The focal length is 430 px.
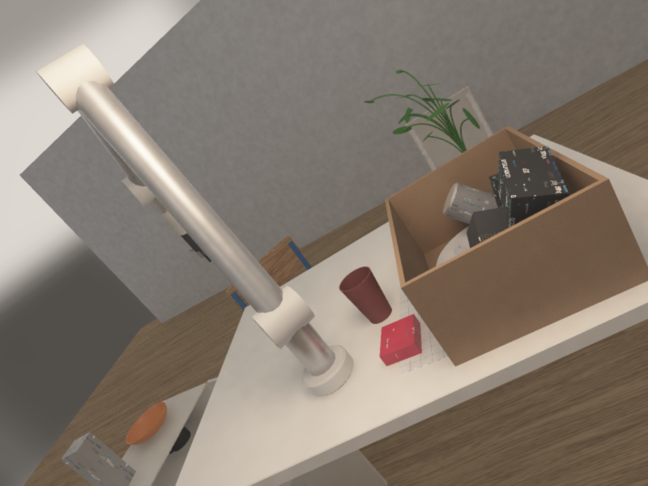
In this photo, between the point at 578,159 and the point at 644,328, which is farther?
the point at 644,328

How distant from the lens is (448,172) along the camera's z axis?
941 millimetres

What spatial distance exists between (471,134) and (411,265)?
82.26 inches

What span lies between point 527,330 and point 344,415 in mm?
332

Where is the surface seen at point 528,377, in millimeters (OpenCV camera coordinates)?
(810, 534, 1685)

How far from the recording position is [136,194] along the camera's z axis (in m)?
0.971

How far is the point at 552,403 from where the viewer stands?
1539 millimetres

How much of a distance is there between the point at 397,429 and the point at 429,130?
225.3cm

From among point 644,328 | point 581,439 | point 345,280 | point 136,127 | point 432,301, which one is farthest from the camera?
point 644,328

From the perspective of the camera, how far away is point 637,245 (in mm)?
570

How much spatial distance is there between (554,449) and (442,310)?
1130 millimetres

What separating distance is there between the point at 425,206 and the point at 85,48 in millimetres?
727

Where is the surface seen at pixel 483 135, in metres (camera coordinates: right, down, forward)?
(0.966, -0.652, 2.584)

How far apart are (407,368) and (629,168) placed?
2.365m

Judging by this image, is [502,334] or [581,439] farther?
[581,439]

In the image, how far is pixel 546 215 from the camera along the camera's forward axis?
22.10 inches

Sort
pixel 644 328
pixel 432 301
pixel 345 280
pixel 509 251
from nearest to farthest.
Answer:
pixel 509 251 < pixel 432 301 < pixel 345 280 < pixel 644 328

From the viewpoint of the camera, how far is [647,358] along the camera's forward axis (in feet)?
4.808

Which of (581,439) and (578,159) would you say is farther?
(581,439)

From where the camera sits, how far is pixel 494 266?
23.52 inches

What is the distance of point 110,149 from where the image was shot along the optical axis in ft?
2.819

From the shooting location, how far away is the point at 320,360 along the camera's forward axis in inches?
31.71

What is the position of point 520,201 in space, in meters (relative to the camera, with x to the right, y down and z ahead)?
(0.272, -0.058, 0.590)
